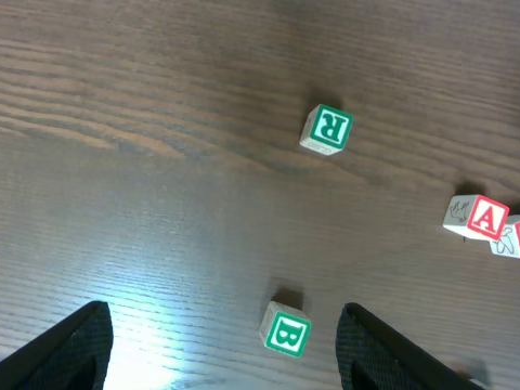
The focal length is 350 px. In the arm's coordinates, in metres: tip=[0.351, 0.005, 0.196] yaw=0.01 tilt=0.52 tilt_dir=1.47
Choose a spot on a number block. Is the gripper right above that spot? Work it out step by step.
Number block: pixel (475, 215)
Spot straight below the gripper: (204, 249)
Offset right in the image ≈ 0.217 m
Offset up in the image ≈ 0.031 m
Image right, in the arm's axes = (cos(yaw), sin(yaw)) = (cos(0.01), sin(0.01)) = (1.000, 0.010)
Image up, in the arm's axes = (-sin(yaw), cos(yaw)) = (-0.010, 1.000)
Move = offset right * image right + offset up * image up = 0.217 * (1.000, 0.010) + 0.031 * (-0.010, 1.000) = (0.217, 0.033) m
New position = tip + move = (0.351, 0.005) + (0.217, 0.033) = (0.568, 0.038) m
Length of the move = sqrt(0.217^2 + 0.033^2) = 0.219 m
Lined up (within 0.02 m)? 0.219 >= 0.02, so no
